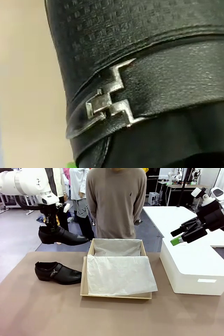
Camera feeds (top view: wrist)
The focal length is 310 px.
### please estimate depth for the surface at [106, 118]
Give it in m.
0.102 m

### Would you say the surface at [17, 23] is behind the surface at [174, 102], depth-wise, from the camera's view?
yep

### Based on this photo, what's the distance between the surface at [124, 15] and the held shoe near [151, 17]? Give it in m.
0.010 m

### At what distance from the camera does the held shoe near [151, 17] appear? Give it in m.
0.103 m

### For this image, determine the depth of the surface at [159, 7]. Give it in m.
0.103 m

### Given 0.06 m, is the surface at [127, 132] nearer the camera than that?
nope

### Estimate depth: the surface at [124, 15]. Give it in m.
0.106 m

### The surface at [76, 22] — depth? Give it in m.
0.114 m

